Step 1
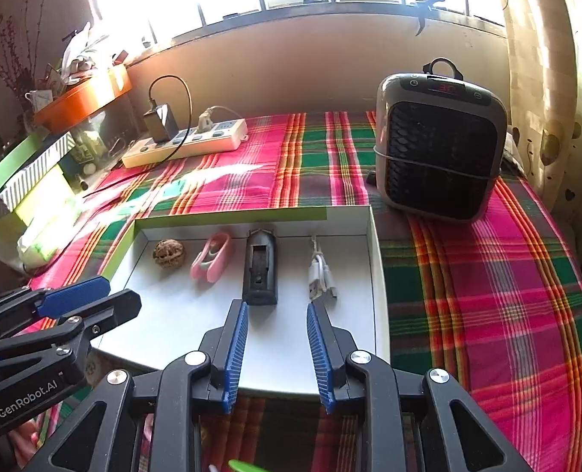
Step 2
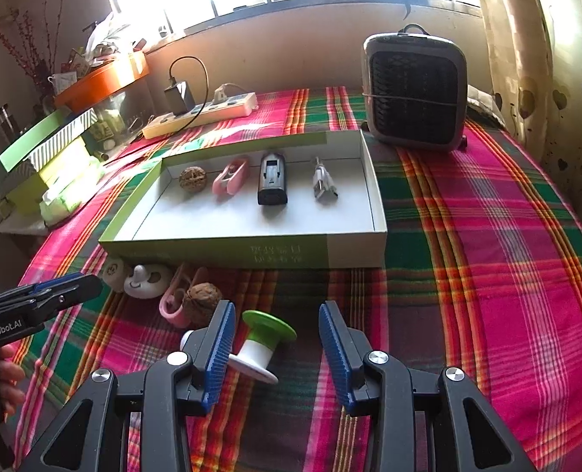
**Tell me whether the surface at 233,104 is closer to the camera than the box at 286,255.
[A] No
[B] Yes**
A

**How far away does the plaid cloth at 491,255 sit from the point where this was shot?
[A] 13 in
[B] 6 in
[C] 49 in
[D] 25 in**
B

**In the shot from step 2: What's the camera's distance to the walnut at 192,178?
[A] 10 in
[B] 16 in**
A

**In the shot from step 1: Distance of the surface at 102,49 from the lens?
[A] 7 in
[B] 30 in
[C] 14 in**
C

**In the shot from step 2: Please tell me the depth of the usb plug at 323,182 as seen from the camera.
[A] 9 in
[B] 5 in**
A

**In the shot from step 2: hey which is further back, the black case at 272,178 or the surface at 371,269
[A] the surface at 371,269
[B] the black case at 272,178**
B

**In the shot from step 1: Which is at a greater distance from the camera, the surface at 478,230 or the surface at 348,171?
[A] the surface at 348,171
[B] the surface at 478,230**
A

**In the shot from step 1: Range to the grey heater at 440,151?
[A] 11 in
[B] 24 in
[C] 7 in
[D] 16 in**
C

